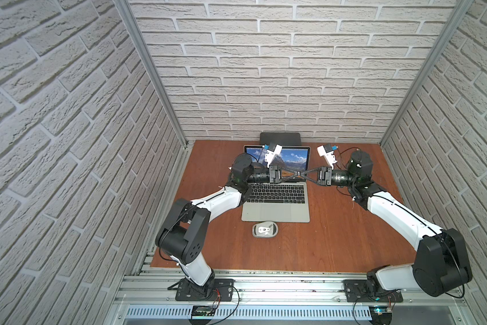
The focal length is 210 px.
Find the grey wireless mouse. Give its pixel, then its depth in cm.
(267, 229), 86.3 cm
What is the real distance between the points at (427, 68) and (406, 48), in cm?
13.1
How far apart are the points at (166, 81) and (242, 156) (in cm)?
61.3
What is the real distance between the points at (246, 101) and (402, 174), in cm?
89.7
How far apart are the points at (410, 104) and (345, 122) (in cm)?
31.2
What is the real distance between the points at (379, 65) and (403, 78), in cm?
14.2
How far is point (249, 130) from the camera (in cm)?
120.4
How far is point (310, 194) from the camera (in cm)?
100.9
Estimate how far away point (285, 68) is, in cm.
92.4
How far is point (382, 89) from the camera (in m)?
1.000
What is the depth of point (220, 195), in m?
0.599
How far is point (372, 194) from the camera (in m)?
0.602
